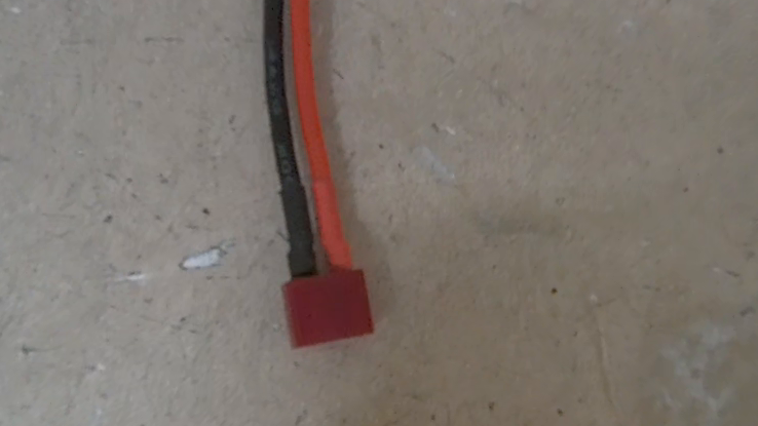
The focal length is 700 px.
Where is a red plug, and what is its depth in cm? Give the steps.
Position in the image: (329, 310)
Endpoints: (287, 314), (368, 298)
Size in the image = √((368 - 287)² + (314 - 298)²) = 83 px
True size ≈ 1.3 cm
Distance from the camera = focal length × true size / size in the image = 700 × 1.3 / 83 = 11.0 cm
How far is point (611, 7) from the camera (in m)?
0.13
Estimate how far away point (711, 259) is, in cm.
12.6
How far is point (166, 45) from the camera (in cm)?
12.7
